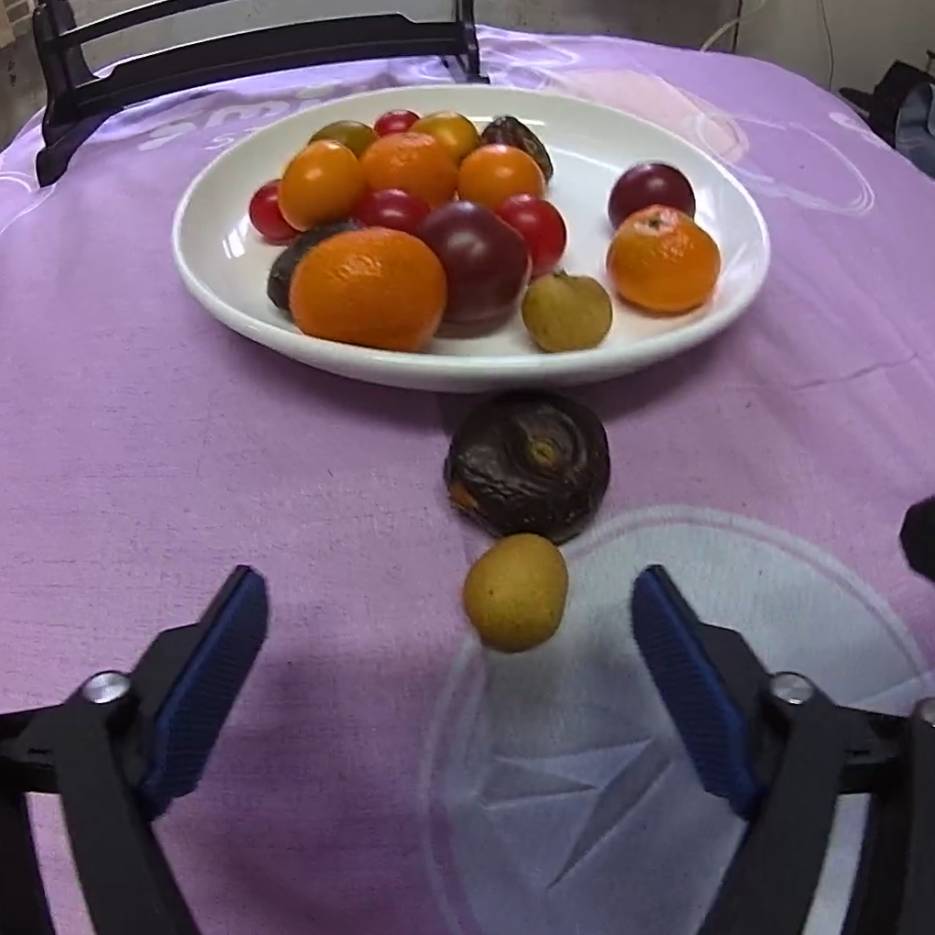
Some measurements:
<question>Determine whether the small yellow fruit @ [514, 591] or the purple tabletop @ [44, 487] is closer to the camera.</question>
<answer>the small yellow fruit</answer>
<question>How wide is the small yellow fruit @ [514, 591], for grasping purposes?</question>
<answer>1.0 inches</answer>
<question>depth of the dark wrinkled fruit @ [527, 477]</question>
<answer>5.5 inches</answer>
